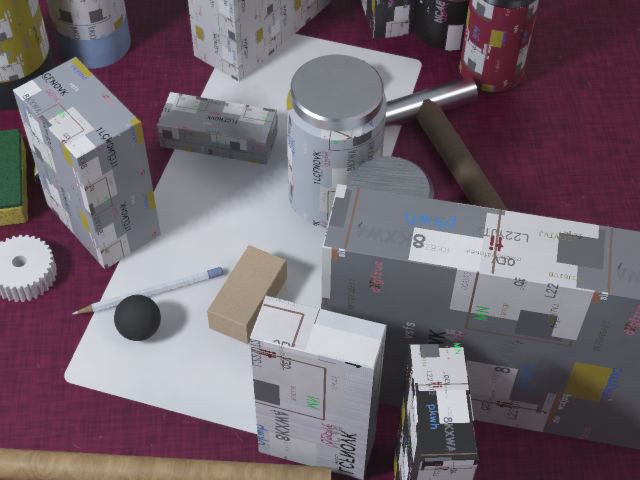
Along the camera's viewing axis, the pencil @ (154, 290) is 99.1 cm out.
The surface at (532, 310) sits 78.5 cm from the camera.
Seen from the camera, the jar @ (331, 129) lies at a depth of 93.1 cm.
